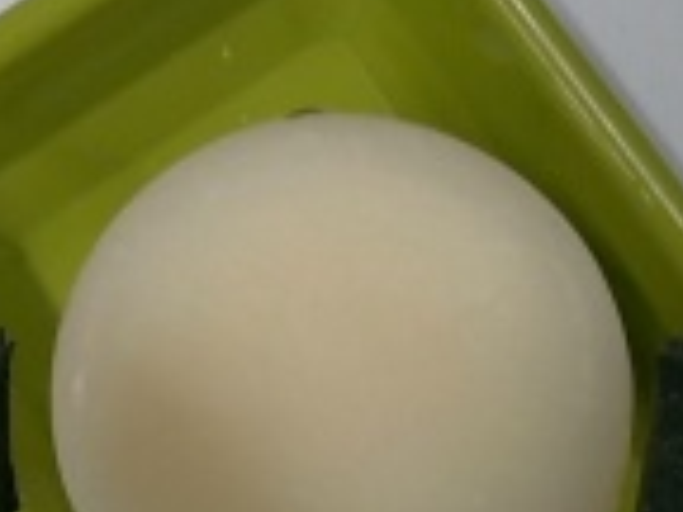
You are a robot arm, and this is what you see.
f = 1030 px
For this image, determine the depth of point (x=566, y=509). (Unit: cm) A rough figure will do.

11

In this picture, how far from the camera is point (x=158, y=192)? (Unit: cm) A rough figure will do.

12

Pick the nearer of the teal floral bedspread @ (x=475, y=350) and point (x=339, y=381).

Not found

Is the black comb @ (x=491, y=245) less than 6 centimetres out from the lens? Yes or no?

Not in frame

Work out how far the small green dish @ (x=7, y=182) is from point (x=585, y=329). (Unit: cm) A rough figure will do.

8

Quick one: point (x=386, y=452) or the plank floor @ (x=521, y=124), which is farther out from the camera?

Not visible

